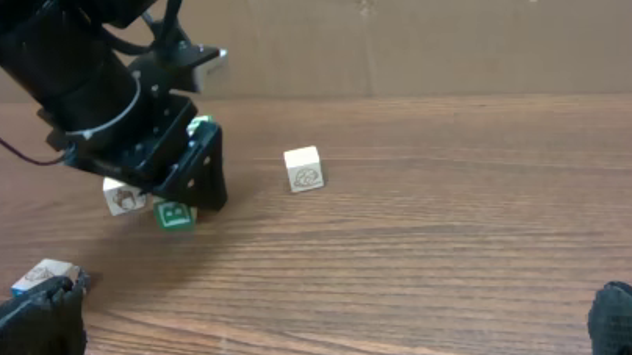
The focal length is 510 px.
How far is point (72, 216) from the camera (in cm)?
48.4
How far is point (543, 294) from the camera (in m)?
0.33
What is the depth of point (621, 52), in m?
0.55
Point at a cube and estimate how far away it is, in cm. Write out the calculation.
Location: (302, 163)
Edge pixels: (299, 148), (309, 189)
Size in pixels = sqrt((309 - 299)^2 + (189 - 148)^2) = 42 px
True size ≈ 3.9 cm
Distance = focal length * true size / size in pixels = 510 * 3.9 / 42 = 47.4 cm
